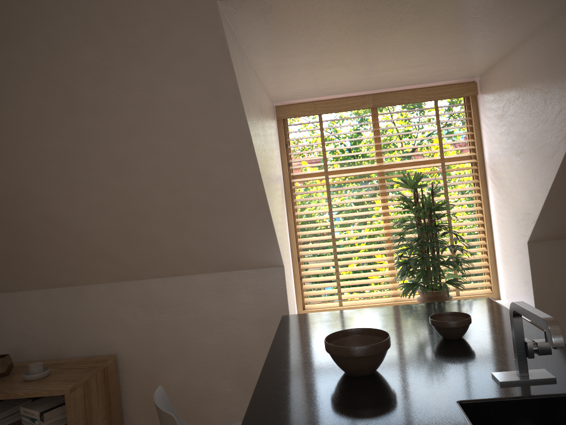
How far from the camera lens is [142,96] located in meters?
2.01

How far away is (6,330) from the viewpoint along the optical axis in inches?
125

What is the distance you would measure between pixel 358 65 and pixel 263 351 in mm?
1799

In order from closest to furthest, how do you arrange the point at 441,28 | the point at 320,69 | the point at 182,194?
the point at 441,28
the point at 182,194
the point at 320,69

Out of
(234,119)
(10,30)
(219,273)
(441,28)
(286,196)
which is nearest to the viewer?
(10,30)

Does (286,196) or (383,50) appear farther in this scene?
(286,196)

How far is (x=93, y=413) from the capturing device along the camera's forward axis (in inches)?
107

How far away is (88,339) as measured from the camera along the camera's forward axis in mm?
3128

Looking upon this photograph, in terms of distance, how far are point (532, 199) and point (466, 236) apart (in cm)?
79

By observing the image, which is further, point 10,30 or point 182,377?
point 182,377

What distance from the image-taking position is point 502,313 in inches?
79.8

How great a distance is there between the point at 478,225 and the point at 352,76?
58.9 inches

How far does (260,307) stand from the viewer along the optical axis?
303 cm

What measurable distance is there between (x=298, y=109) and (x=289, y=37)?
54.5 inches

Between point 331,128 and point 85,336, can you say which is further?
point 331,128

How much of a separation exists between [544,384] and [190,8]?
160cm

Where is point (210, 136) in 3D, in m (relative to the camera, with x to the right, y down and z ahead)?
(-0.32, -0.24, 2.19)

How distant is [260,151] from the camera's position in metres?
2.45

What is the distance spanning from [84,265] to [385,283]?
208 centimetres

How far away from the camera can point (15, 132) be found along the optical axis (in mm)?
2141

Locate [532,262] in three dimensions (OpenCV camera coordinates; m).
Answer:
(1.47, 0.42, 2.89)

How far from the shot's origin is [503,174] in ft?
10.4

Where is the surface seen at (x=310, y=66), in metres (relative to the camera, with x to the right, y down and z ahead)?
(0.15, -0.68, 2.68)
